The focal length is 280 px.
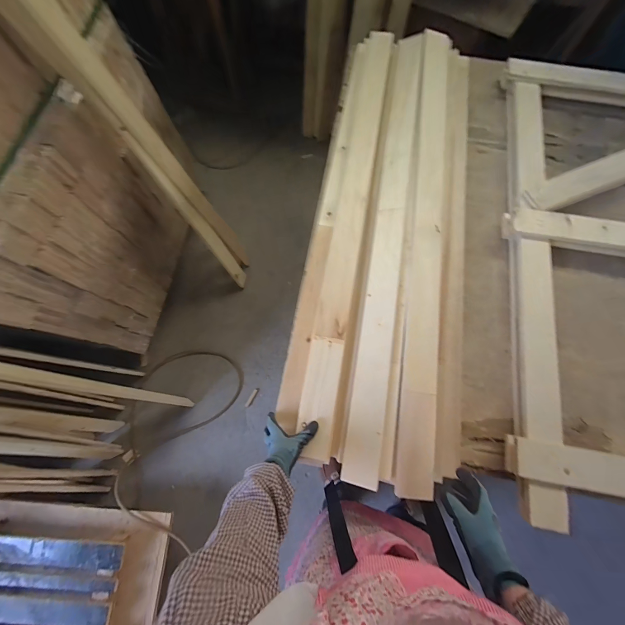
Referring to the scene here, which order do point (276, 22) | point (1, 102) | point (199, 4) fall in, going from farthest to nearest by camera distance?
point (276, 22) > point (199, 4) > point (1, 102)

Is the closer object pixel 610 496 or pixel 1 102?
pixel 610 496

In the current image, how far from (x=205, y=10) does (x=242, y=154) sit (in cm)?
57.7

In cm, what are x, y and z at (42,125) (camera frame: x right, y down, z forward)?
(-67.9, -47.1, 69.5)

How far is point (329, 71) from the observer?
1344mm

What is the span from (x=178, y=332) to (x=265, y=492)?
1.05 metres

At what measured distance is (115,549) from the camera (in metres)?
0.89

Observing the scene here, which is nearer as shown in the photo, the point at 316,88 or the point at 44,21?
the point at 44,21

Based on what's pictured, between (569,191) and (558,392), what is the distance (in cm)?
48.7

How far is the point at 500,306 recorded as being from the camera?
69.2 centimetres

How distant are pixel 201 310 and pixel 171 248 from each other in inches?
12.66

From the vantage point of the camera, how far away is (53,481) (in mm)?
1008

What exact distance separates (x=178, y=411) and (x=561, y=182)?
4.956ft

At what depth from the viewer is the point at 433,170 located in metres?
0.69

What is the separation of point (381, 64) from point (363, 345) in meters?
0.88

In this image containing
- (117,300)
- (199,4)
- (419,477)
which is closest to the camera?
(419,477)

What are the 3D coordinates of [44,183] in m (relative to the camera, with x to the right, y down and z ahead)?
(-0.668, -0.322, 0.690)

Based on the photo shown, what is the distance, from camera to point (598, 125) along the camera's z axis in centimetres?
91.4

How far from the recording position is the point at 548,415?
0.59 metres

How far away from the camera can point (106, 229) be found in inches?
35.76

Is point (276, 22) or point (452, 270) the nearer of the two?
point (452, 270)

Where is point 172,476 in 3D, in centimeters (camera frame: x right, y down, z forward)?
(-57.4, 67.2, 113.0)

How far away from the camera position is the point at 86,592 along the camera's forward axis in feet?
2.80
